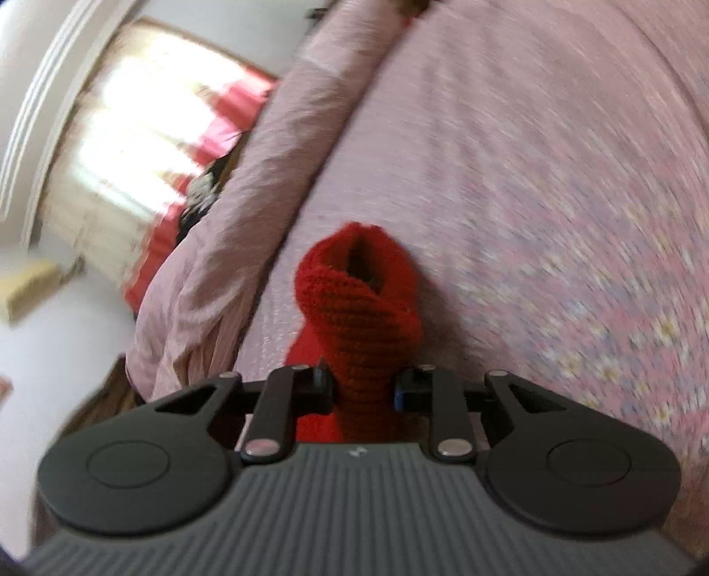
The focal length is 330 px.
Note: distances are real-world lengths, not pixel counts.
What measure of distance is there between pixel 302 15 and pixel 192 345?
2663 mm

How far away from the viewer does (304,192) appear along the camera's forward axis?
0.671m

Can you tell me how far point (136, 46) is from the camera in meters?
1.778

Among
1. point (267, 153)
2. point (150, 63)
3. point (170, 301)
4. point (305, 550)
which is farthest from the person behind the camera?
point (150, 63)

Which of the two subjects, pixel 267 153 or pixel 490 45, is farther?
pixel 267 153

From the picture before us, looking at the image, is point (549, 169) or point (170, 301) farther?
point (170, 301)

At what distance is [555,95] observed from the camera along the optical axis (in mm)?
162

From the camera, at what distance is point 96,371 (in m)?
1.622

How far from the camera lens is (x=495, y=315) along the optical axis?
0.157 metres

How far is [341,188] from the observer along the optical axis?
0.493 meters

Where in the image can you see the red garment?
(359, 301)

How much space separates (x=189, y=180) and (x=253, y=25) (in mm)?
1455

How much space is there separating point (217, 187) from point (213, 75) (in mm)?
977

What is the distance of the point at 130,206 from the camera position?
2241mm

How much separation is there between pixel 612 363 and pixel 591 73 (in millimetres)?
172

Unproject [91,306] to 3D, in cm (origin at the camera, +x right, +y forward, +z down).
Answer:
(-225.3, 208.6, 26.6)

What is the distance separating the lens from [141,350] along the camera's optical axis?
113.5cm

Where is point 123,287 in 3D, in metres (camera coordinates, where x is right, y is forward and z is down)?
(-1.996, 2.277, 0.110)
